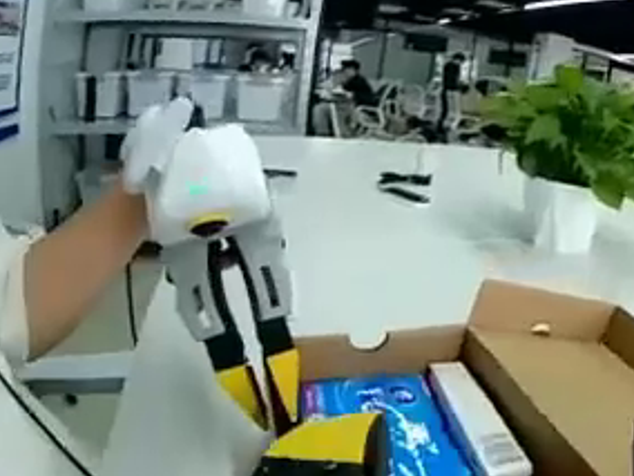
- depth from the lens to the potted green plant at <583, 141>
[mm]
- Maybe 647 mm.
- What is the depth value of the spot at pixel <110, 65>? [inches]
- The depth is 115.9 in.
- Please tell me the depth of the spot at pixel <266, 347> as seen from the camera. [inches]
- 11.7 in or so.
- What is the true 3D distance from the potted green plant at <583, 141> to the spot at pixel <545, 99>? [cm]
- I'd say 9.6 cm.
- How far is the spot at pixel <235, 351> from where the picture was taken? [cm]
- The camera is 29.5 cm from the spot at pixel <235, 351>.
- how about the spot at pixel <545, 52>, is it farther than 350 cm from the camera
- Yes
